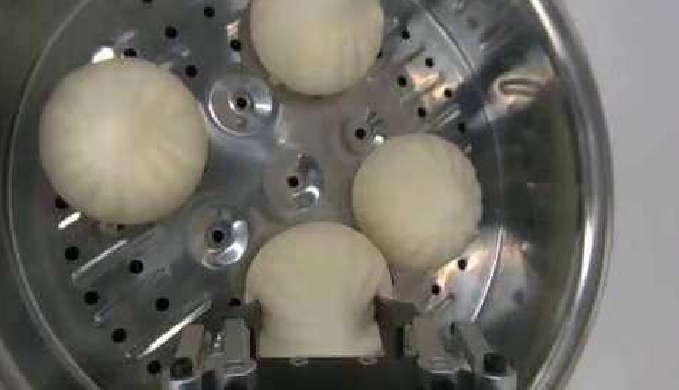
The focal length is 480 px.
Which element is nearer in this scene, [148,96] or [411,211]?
[148,96]

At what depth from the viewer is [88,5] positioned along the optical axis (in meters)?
0.229

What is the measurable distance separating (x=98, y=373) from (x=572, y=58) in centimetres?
28.5

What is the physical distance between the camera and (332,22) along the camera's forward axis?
0.793 feet

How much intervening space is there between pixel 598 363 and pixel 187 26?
480 millimetres

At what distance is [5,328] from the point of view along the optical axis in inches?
6.16

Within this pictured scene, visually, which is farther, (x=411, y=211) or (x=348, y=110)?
(x=348, y=110)

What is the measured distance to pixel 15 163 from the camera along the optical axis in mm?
206

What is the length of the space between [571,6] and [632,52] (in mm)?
98

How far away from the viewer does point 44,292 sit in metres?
0.201

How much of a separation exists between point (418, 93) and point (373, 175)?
0.249 ft

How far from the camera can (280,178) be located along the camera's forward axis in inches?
10.18

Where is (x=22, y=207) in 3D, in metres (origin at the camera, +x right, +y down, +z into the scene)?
(-0.145, 0.006, 0.205)

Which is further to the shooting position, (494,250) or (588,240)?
(494,250)

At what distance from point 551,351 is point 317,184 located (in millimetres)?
142

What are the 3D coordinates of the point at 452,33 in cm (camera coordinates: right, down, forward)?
(6.8, -9.8, 29.7)

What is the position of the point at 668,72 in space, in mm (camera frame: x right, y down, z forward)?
(296, -110, 456)

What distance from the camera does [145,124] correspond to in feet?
0.646

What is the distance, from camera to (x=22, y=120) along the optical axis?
8.28 inches

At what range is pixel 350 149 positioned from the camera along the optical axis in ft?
0.901

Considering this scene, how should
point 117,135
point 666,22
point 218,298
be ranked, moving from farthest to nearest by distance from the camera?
point 666,22
point 218,298
point 117,135

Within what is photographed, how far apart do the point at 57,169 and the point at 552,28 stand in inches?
10.05

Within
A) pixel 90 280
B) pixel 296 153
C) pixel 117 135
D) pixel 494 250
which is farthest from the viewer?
pixel 494 250
